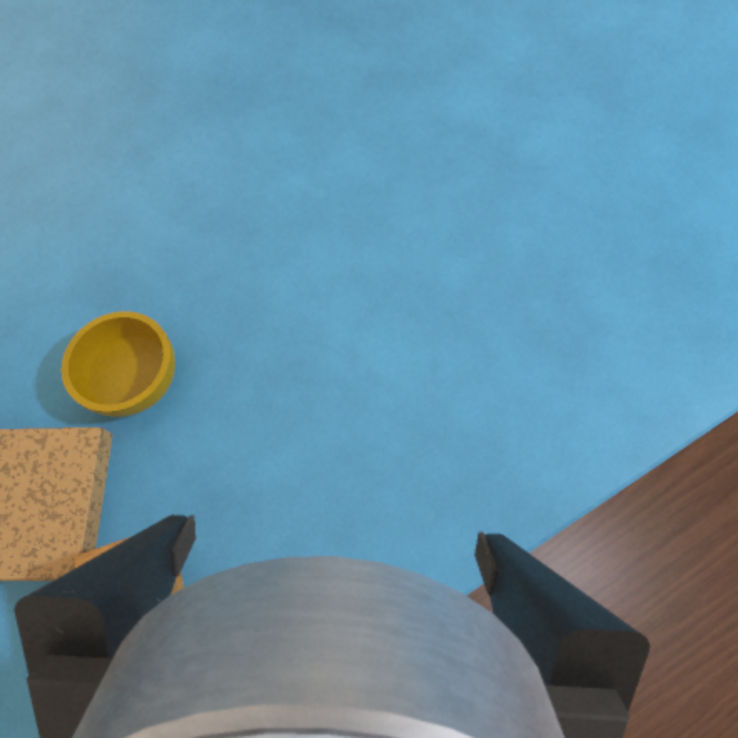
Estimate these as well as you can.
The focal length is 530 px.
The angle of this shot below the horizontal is 66°.
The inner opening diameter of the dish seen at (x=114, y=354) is 50 mm.
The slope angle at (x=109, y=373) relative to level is 0°.
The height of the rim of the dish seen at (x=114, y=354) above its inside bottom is 16 mm.
